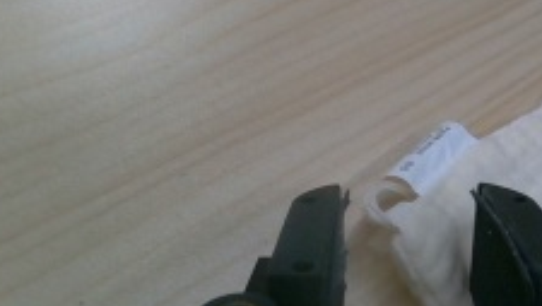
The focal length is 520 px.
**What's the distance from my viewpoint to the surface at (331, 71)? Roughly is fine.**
15 cm

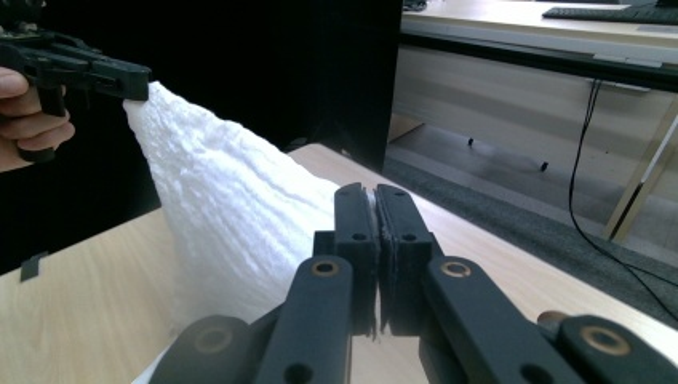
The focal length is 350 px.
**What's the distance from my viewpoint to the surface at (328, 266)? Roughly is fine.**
7 cm

